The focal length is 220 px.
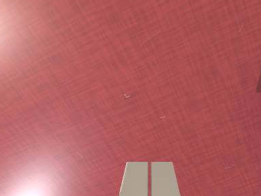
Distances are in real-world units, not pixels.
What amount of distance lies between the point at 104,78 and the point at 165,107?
57mm

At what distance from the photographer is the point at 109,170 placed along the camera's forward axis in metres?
0.225

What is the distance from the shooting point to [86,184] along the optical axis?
233 millimetres

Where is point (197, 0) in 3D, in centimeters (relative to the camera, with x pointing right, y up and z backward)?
(4.8, 7.0, -15.6)

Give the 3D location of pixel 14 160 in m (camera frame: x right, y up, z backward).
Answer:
(-0.108, -0.059, -0.222)

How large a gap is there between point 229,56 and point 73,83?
0.422ft

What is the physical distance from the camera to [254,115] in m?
0.195

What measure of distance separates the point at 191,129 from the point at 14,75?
0.156m

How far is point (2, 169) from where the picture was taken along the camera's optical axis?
22.6 centimetres

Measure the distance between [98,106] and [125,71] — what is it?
39 millimetres

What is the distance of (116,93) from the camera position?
19.0cm

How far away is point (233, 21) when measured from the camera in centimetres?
16.1

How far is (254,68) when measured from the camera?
0.579 feet

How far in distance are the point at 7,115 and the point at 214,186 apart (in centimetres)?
21.1

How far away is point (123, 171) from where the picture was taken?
8.86 inches

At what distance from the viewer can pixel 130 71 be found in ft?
0.594

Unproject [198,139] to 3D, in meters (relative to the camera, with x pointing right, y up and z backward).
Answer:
(0.064, -0.038, -0.207)
